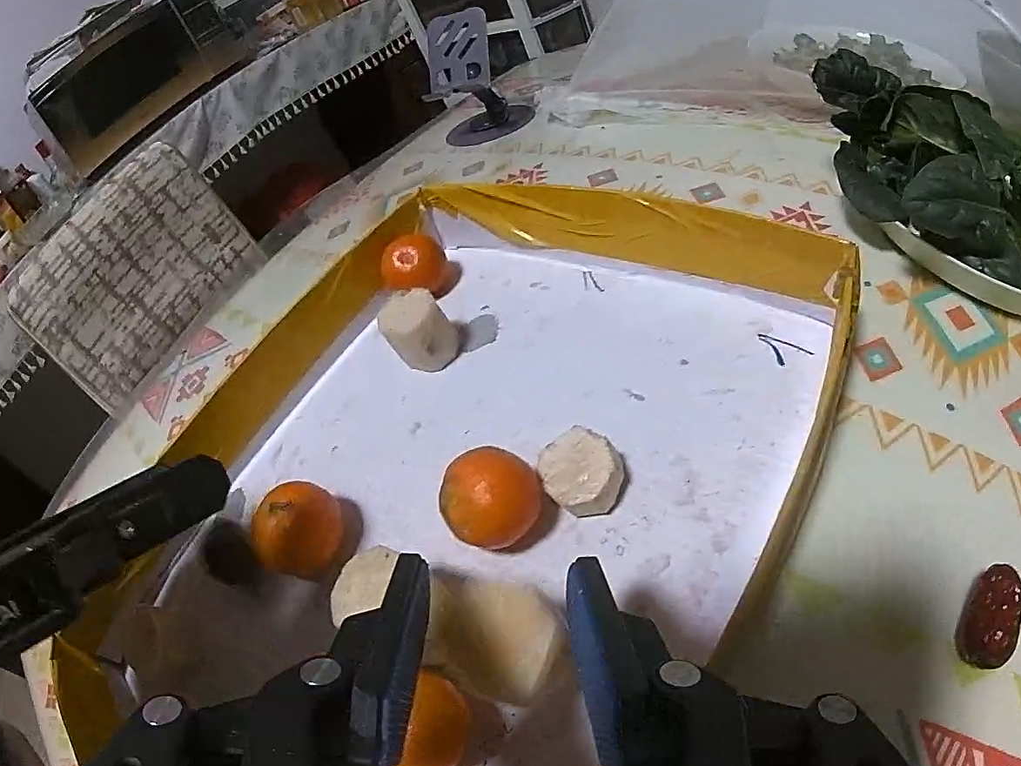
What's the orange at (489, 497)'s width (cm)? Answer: ~3 centimeters
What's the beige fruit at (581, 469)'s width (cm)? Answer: ~3 centimeters
